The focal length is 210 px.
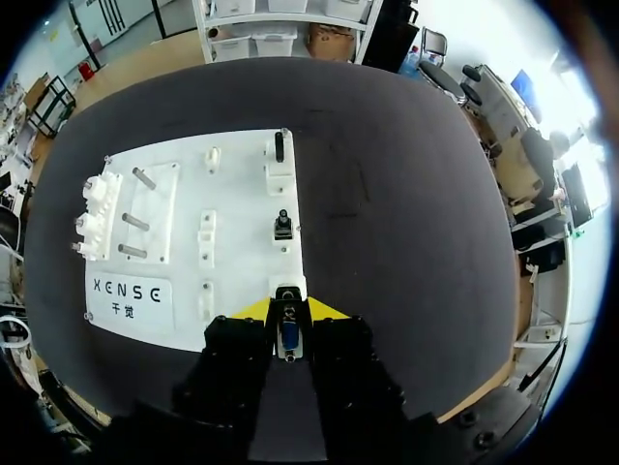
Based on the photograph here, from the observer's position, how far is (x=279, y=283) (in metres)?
0.19

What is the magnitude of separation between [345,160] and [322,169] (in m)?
0.04

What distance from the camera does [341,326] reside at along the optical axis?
2.98 inches

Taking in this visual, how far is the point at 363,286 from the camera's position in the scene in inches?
7.99

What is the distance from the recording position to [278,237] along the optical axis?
183 millimetres

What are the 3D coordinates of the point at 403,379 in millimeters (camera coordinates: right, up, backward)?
(130, -189, -175)

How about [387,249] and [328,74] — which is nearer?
[387,249]

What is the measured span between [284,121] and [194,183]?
14.2 centimetres

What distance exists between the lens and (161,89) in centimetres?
25.8

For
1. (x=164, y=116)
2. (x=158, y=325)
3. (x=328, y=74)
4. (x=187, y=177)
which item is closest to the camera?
(x=158, y=325)

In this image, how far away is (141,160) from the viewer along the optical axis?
0.21 meters

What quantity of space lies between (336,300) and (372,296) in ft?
0.14

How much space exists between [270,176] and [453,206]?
266 mm

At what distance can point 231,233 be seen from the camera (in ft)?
0.65

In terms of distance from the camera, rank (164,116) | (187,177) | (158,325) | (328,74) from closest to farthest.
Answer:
(158,325)
(187,177)
(164,116)
(328,74)

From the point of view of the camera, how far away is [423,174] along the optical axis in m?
0.25

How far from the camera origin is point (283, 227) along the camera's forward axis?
181 mm

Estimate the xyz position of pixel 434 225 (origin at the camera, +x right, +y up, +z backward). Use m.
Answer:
(0.183, 0.002, -0.232)

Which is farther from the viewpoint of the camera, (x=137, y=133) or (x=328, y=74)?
(x=328, y=74)

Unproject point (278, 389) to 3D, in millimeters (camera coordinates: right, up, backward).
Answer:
(-21, -171, -163)

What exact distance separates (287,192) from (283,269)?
0.08m
